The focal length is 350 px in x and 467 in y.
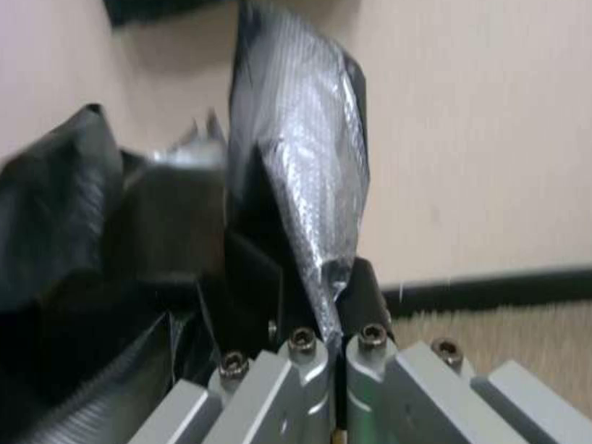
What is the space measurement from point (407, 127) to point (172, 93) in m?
0.348

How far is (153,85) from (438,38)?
400 mm

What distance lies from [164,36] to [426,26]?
352 mm

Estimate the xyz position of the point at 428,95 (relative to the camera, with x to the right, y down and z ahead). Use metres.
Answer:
(0.194, -0.138, 0.510)

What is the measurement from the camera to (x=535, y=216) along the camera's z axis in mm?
599

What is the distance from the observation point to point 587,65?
1.604 ft

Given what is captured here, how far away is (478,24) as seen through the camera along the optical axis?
467mm

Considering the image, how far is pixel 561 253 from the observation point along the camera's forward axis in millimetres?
637

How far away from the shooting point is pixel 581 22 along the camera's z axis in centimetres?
46.5

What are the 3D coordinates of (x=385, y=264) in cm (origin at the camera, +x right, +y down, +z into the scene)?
(16.4, 5.9, 64.8)

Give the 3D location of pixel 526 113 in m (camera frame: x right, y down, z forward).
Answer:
(0.345, -0.122, 0.520)

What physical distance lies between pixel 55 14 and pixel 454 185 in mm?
611

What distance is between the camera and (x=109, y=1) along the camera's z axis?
1.320 ft

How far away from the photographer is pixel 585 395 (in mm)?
491

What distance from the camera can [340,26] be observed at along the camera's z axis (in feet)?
1.535

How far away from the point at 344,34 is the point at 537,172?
362 millimetres

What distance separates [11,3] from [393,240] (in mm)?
618

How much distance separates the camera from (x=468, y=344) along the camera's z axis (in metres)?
0.571
